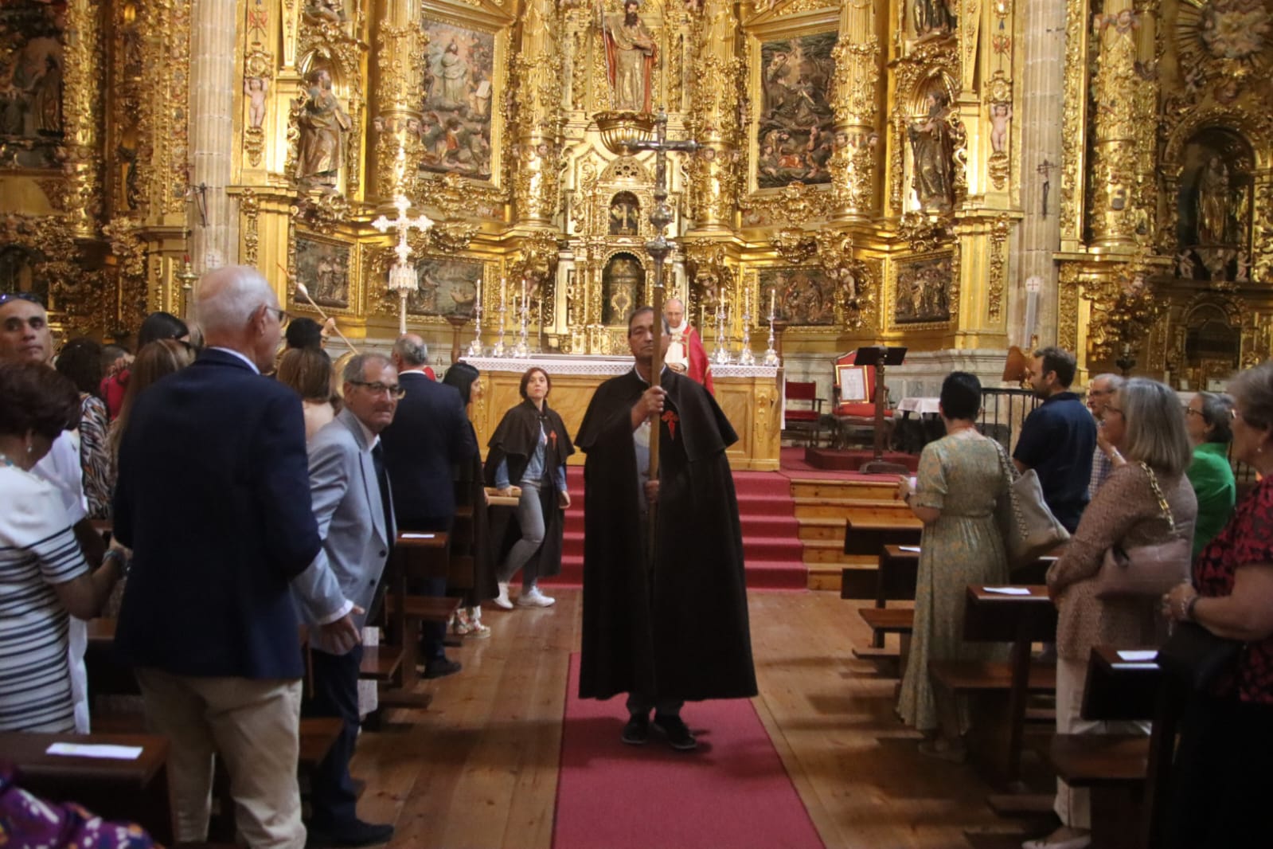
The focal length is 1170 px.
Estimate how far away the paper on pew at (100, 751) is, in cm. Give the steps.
Edges: (46, 748), (142, 753)
Physical size ≈ 20.8 cm
Size in the image = √((142 - 46)² + (753 - 748)²) = 96 px
Distance from the camera = focal length · physical size / size in the image = 1170 · 20.8 / 96 = 253.5 cm
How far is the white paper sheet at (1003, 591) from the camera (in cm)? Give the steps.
Edges: (984, 591), (1030, 591)
Physical size ≈ 19.2 cm
Size in the image = 1030 - 984 = 46 px
Distance from the camera = focal length · physical size / size in the image = 1170 · 19.2 / 46 = 488.3 cm
